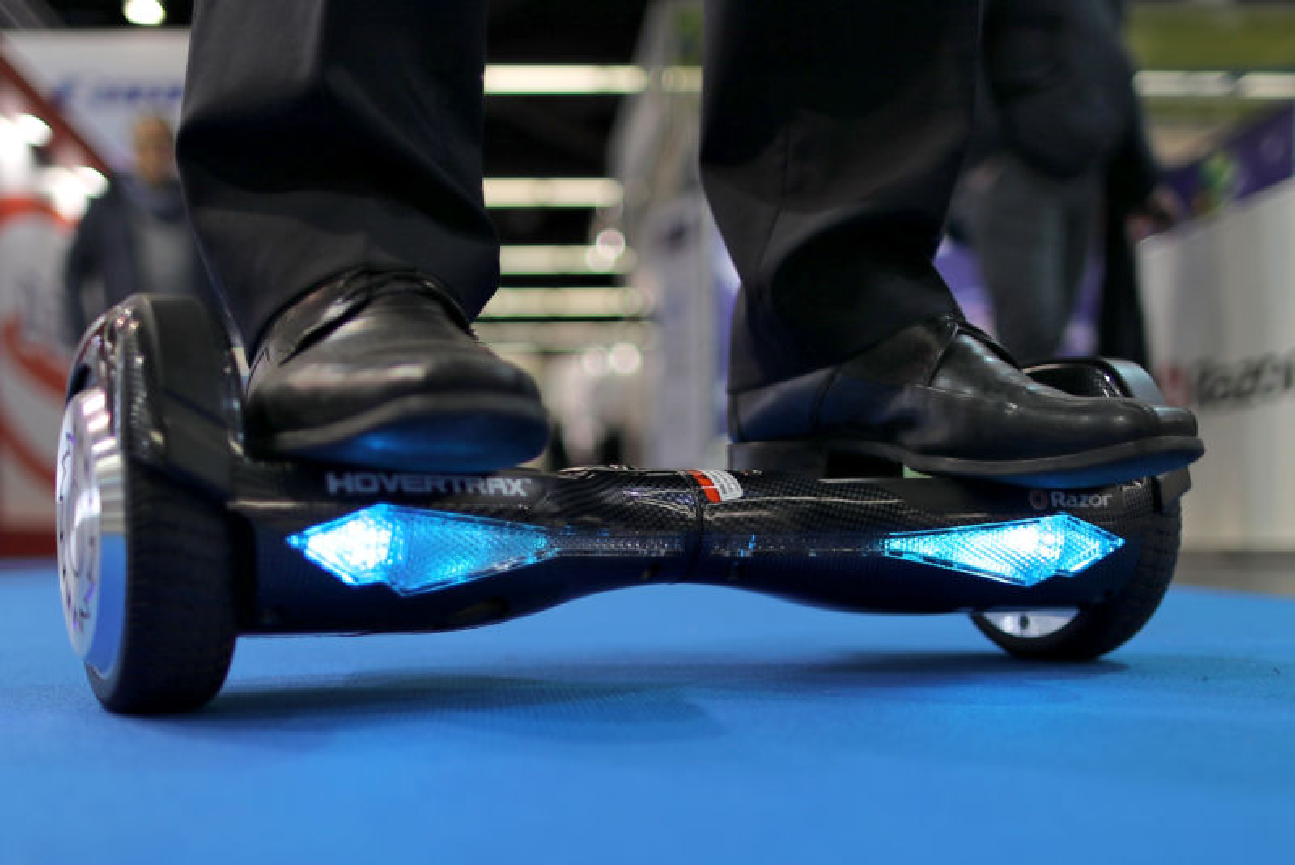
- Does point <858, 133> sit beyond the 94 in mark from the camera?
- Nope
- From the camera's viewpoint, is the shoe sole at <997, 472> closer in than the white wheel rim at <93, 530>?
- Nope
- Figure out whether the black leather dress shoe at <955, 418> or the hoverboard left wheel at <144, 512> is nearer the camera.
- The hoverboard left wheel
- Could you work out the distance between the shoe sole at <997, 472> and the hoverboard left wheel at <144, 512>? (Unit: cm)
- About 44.7 cm
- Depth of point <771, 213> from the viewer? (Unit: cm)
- About 109.5 cm
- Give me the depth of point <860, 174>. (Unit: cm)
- About 107.7 cm
